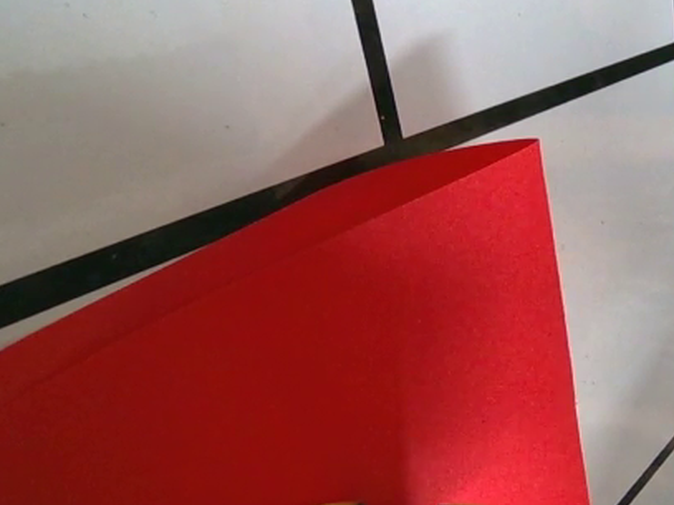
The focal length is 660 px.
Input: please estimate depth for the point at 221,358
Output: 0.072 m.
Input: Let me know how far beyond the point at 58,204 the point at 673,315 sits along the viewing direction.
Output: 0.093 m.
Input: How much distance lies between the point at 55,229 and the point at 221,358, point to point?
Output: 0.021 m.
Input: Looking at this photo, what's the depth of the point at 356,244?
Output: 0.080 m.
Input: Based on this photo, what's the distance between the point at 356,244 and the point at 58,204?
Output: 0.033 m.
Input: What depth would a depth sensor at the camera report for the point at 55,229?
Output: 0.069 m.
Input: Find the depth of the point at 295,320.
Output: 0.077 m.
